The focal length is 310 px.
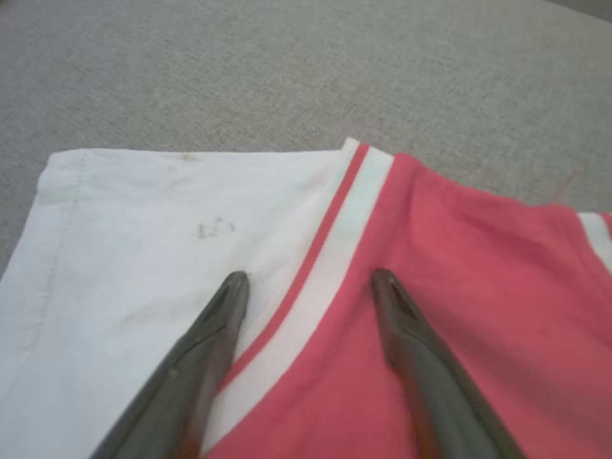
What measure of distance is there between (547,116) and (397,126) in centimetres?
5.9

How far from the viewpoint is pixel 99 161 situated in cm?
13.1

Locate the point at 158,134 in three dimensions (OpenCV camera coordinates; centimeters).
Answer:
(-6.4, -4.1, 13.8)

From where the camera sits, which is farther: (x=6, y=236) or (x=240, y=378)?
(x=6, y=236)

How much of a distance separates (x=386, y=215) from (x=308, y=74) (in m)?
0.081

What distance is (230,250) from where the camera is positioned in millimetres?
107

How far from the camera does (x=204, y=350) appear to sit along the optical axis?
74 millimetres

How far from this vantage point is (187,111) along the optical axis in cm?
14.3

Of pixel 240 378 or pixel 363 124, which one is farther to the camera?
pixel 363 124

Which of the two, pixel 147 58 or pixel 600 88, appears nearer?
pixel 600 88

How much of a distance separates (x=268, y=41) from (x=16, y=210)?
5.43 inches

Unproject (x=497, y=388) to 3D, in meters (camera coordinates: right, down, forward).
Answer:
(0.052, 0.043, 0.080)

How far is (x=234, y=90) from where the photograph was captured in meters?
0.146

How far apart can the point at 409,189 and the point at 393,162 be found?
0.040ft

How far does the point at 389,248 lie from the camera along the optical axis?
101 millimetres

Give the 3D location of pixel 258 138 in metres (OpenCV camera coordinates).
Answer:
(-0.019, -0.037, 0.130)

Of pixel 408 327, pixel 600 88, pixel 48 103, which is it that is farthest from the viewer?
pixel 48 103

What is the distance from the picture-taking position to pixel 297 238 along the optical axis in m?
0.105

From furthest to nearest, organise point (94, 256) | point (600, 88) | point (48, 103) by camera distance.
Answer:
point (48, 103), point (600, 88), point (94, 256)

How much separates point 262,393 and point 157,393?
0.095 ft

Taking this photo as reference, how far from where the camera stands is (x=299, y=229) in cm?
10.7

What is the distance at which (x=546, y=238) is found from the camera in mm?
97

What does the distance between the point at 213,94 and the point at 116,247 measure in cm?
8.0
